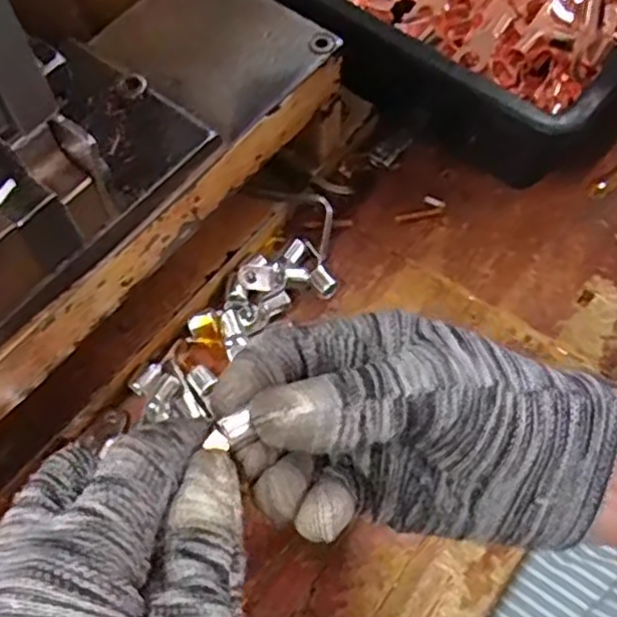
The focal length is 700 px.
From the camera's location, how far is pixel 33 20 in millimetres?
272

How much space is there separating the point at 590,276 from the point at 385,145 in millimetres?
123

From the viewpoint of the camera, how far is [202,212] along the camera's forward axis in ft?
0.929

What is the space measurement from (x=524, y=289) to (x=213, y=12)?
18.7 centimetres

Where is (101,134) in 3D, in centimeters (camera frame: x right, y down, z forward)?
(-7.6, -6.4, 26.2)

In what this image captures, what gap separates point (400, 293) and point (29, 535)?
0.705ft

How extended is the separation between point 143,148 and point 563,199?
0.215m

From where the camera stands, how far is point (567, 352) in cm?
32.2

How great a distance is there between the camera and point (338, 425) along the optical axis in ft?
0.651

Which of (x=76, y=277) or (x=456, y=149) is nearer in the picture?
(x=76, y=277)

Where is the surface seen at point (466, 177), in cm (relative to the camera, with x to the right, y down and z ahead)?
(8.1, -6.8, 36.4)

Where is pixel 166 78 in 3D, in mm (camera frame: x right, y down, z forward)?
(-56, -91, 283)

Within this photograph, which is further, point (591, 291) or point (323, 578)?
point (591, 291)

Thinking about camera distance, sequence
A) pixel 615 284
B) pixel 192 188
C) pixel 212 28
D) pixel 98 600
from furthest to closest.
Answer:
pixel 615 284 > pixel 212 28 > pixel 192 188 > pixel 98 600

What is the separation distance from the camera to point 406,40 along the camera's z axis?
1.051 ft

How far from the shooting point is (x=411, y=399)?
0.205 meters

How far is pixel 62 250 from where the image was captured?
0.234 metres

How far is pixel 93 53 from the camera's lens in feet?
0.932

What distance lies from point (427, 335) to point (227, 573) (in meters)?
0.102

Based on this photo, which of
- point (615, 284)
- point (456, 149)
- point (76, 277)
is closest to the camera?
point (76, 277)

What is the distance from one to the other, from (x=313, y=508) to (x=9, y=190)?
0.432ft

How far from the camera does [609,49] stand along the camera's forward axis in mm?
343
